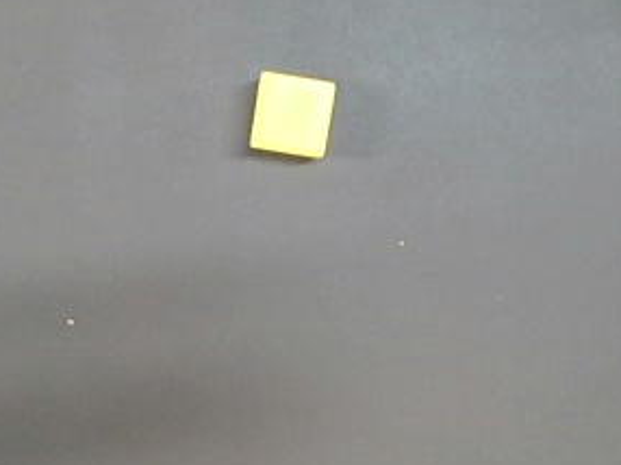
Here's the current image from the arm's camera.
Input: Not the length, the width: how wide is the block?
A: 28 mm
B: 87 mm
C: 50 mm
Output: C: 50 mm
